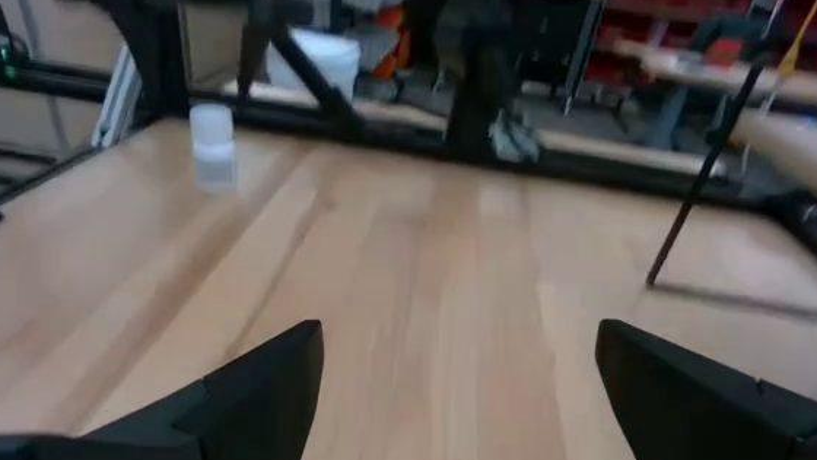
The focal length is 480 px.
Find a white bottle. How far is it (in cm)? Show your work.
Position in the image: (212, 116)
Endpoints: (210, 105), (217, 193)
Span in pixels = √((217 − 210)² + (193 − 105)²) = 88 px
Actual span ≈ 7.6 cm
Distance = focal length × actual span / span in pixels = 480 × 7.6 / 88 = 41.5 cm
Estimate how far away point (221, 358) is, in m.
0.265
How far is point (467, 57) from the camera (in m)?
0.486
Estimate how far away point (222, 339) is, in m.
0.278
